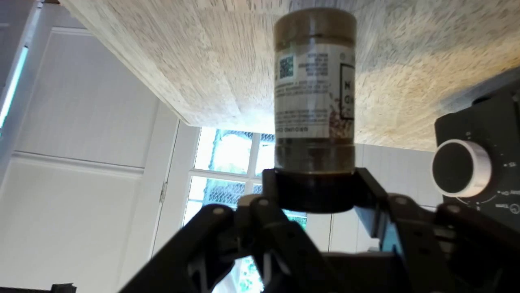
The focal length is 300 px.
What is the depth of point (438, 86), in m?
0.26
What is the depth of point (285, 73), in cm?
15.3
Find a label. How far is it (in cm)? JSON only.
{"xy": [311, 89], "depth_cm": 14.6}
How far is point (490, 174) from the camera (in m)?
0.20
